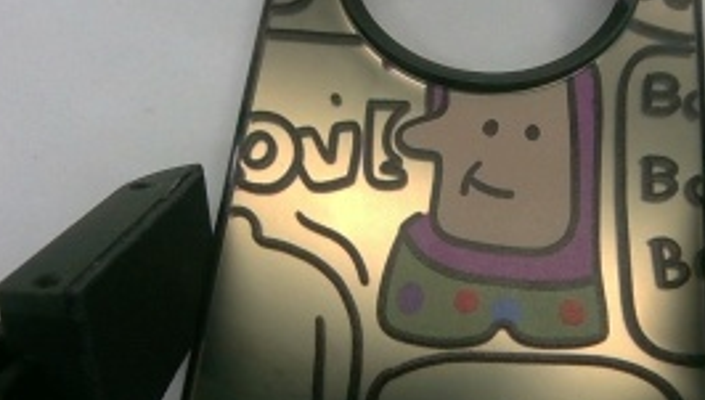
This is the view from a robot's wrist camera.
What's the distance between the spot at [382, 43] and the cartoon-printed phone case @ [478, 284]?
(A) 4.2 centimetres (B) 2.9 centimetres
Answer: A
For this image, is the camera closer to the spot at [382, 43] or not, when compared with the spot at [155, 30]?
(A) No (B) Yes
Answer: B
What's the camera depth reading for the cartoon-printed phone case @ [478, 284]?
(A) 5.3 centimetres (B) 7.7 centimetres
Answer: B
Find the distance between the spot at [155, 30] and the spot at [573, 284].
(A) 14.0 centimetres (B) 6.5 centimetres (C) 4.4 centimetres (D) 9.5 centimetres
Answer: D
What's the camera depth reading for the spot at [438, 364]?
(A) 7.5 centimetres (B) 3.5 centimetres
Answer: A
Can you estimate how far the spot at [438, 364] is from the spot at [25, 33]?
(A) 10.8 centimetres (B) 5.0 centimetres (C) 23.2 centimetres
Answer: A
